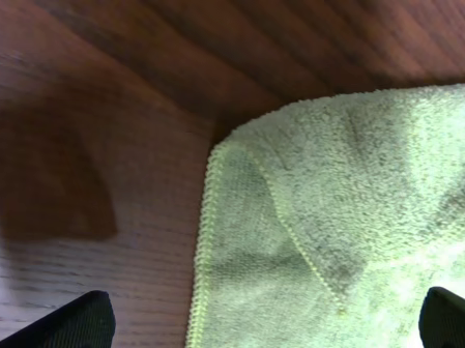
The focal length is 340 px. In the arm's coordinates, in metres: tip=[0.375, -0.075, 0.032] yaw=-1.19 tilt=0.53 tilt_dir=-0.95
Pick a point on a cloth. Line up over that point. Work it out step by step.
Cloth: pixel (387, 193)
Where the gripper would land: (203, 241)
Error right in the picture ≈ 0.091 m
Error up in the picture ≈ 0.007 m
Picture right, in the arm's axes = (cos(yaw), sin(yaw)) = (cos(-1.19), sin(-1.19)) = (0.372, -0.928)
Picture up, in the arm's axes = (-sin(yaw), cos(yaw)) = (0.928, 0.372)
Move = error right * picture right + error up * picture up = 0.091 * (0.372, -0.928) + 0.007 * (0.928, 0.372) = (0.040, -0.082) m
New position = tip + move = (0.375, -0.075) + (0.040, -0.082) = (0.415, -0.157) m
Distance to move = sqrt(0.040^2 + (-0.082)^2) = 0.091 m
Already lined up (within 0.02 m)? 0.091 >= 0.02, so no
